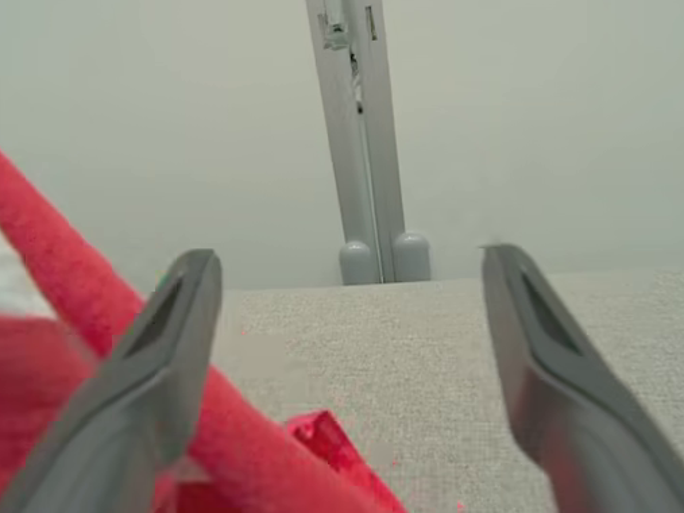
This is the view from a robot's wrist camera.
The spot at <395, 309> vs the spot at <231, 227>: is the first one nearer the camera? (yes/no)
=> yes
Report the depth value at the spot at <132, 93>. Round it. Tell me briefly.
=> Looks like 62 centimetres.
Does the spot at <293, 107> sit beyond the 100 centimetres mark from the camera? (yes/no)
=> no
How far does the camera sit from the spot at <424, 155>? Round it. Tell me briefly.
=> Around 63 centimetres.
